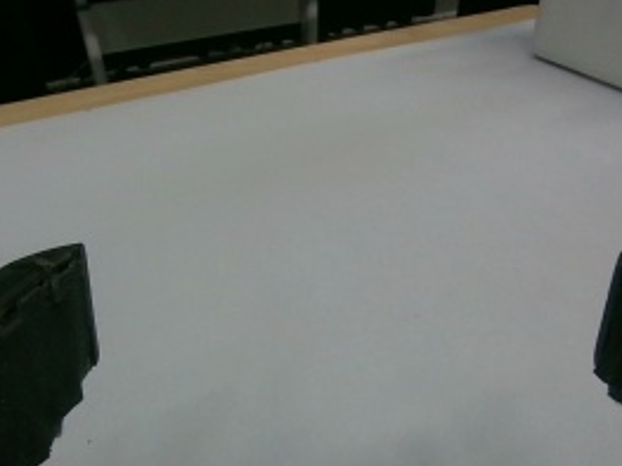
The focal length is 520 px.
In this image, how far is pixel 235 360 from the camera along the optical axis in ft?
0.652

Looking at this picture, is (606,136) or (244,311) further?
(606,136)

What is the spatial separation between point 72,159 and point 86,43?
1.436 m

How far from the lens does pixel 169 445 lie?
16.9 cm

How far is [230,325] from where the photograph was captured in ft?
0.698

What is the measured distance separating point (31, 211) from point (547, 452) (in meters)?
0.268

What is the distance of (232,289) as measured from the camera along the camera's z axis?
0.230 metres

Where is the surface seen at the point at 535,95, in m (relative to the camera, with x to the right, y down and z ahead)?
(0.173, -0.106, 0.404)

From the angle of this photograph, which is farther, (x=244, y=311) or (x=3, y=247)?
(x=3, y=247)

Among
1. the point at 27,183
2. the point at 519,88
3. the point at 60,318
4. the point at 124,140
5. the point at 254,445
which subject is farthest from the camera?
the point at 519,88

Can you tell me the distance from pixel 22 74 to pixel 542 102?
1.580m

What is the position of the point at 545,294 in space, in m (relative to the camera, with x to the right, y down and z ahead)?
(0.104, 0.027, 0.230)

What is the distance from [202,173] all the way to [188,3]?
60.49 inches

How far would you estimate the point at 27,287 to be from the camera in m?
0.074

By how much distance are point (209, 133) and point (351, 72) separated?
155 millimetres

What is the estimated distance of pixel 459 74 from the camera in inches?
17.31

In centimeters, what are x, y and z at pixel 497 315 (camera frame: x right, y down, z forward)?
(7.9, 3.5, 21.9)

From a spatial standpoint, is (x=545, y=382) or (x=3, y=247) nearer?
(x=545, y=382)

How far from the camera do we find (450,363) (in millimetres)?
199

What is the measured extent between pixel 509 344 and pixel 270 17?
179.1 cm

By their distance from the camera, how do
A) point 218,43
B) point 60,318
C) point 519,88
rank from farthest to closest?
point 218,43, point 519,88, point 60,318

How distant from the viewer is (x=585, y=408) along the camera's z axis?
184mm

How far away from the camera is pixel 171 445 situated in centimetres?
16.9
